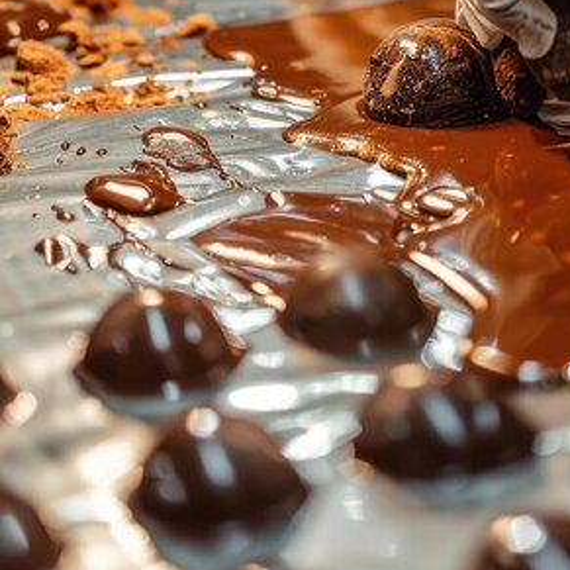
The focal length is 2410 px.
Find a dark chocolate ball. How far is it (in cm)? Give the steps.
Location: (216, 480)
Opposite edges: (142, 478), (302, 480)
Span in the image = sqrt((302 - 142)^2 + (480 - 478)^2) = 160 px
Physical span ≈ 3.4 cm
Distance from the camera = focal length * physical span / span in the image = 2410 * 3.4 / 160 = 51.2 cm
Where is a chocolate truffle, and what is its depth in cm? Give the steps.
Location: (441, 427)
Opposite edges: (361, 422), (533, 431)
Span in the image = sqrt((533 - 361)^2 + (431 - 422)^2) = 172 px
Physical span ≈ 3.7 cm
Distance from the camera = focal length * physical span / span in the image = 2410 * 3.7 / 172 = 51.8 cm
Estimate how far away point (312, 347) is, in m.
0.56
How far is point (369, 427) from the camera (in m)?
0.52
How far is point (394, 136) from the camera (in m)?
0.65
